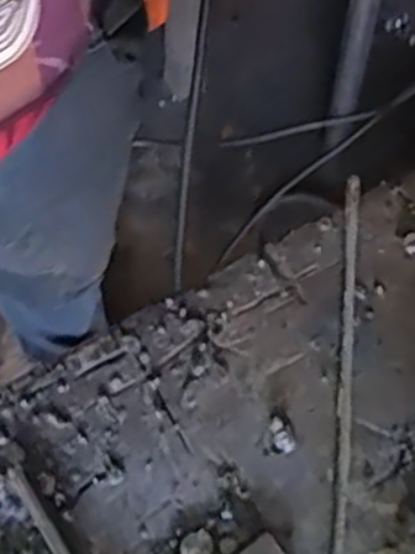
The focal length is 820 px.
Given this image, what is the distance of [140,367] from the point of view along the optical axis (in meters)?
0.23

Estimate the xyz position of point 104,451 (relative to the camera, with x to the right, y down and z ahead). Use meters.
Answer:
(-0.028, 0.047, 0.226)

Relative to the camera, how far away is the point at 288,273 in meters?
0.25

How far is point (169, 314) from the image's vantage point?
0.793 ft

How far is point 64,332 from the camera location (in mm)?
977

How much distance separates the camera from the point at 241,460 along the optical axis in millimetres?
230

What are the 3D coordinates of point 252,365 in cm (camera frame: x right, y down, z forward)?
(1.3, 2.5, 24.0)

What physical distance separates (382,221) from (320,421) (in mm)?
67

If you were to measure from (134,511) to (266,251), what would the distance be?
8.5 centimetres

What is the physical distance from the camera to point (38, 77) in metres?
0.30

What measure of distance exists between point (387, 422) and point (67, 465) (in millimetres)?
90

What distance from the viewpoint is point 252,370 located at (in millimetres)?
239

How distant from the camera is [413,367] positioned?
0.25m

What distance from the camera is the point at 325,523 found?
22.7 cm

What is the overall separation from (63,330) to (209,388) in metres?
0.76

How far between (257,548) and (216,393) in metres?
0.04

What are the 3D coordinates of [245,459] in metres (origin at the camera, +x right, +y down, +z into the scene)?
(0.010, 0.049, 0.231)
